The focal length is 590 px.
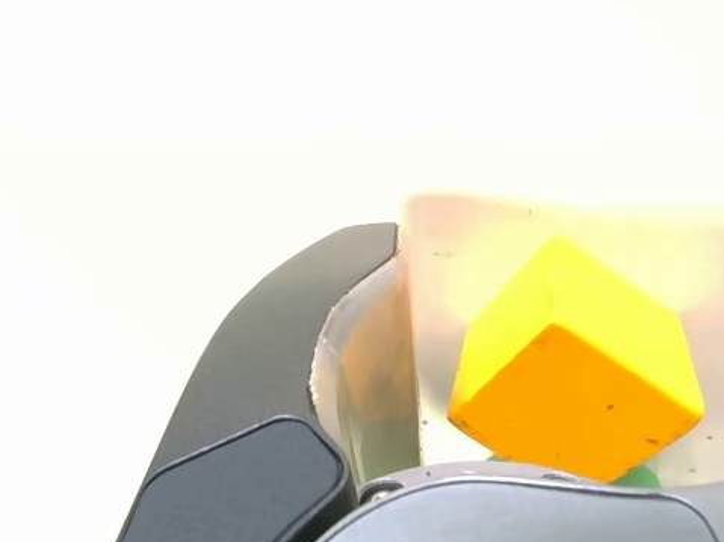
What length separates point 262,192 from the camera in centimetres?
16.7

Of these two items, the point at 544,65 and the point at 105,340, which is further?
the point at 105,340

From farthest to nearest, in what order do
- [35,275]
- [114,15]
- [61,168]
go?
[35,275], [61,168], [114,15]

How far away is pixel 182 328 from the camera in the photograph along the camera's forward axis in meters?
0.20

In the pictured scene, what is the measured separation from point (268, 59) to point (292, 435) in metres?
0.10

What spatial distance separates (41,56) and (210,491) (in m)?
0.15

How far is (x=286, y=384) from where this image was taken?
79mm

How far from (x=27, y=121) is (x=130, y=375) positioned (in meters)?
0.10

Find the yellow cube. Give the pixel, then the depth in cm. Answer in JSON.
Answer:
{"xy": [575, 364], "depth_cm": 11.6}

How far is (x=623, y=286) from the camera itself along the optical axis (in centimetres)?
14.0

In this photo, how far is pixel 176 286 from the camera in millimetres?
195

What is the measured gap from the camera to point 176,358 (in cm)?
21.4

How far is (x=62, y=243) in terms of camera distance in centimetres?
20.0

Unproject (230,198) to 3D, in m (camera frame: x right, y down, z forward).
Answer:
(-0.037, -0.021, 0.171)

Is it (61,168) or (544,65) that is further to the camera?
(61,168)

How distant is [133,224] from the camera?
0.19 meters

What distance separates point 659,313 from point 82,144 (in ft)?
0.54

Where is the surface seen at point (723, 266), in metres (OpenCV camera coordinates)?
(0.088, -0.001, 0.138)

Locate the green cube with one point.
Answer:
(632, 477)
